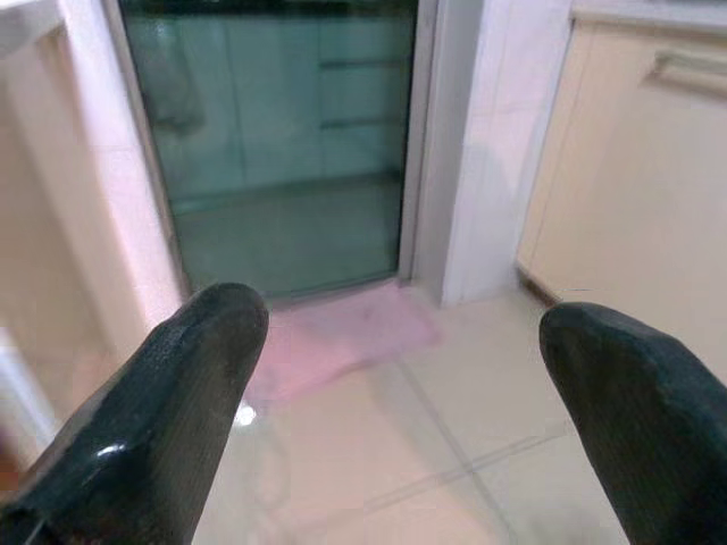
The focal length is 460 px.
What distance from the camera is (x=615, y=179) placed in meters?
0.94

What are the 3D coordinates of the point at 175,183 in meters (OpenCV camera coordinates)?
(-0.394, -0.191, 0.969)

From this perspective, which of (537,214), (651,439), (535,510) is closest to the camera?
(651,439)

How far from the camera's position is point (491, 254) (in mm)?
1201

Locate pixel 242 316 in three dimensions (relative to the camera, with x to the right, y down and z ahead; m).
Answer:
(-0.023, 0.008, 0.089)

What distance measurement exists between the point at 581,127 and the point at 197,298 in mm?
1065

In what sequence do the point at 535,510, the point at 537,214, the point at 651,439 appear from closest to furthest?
1. the point at 651,439
2. the point at 535,510
3. the point at 537,214

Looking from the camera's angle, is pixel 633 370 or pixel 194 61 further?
pixel 194 61

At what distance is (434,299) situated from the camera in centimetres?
124.0

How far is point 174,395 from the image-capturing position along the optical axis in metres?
0.06

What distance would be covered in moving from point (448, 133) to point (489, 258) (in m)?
0.36

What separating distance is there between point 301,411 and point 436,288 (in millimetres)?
484

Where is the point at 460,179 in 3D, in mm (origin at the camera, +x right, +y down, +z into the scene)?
(212, -212, 1035)

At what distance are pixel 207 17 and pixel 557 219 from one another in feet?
2.79

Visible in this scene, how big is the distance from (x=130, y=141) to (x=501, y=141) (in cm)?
73.5

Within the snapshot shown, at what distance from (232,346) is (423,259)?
115.5 centimetres

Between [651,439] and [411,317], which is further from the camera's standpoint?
[411,317]

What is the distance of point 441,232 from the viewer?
1.13 metres

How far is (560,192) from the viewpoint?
42.06 inches

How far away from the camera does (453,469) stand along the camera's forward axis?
2.849 feet

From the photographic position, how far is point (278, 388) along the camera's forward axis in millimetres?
984

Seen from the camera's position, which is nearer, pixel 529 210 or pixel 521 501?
pixel 521 501

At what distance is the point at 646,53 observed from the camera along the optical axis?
0.83m
